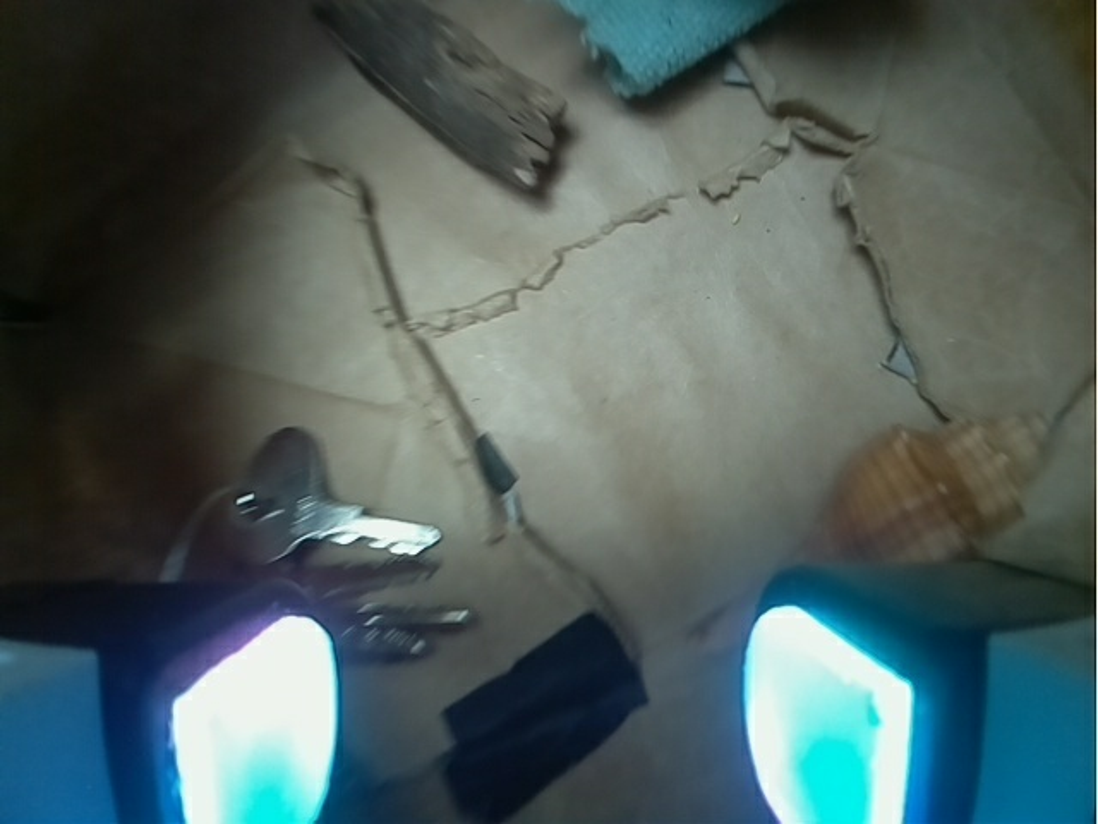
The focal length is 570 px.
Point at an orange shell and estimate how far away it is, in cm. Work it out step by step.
Location: (941, 491)
Endpoints: (830, 502), (1030, 483)
Size in pixels = sqrt((1030 - 830)**2 + (502 - 483)**2) = 201 px
True size ~ 3.8 cm
Distance = focal length * true size / size in pixels = 570 * 3.8 / 201 = 10.8 cm
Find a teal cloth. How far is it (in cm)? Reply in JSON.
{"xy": [661, 30], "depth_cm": 11.4}
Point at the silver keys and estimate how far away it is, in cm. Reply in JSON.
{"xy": [342, 524], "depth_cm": 14.1}
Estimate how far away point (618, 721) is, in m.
0.131
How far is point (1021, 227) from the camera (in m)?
0.121
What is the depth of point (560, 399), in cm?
13.7
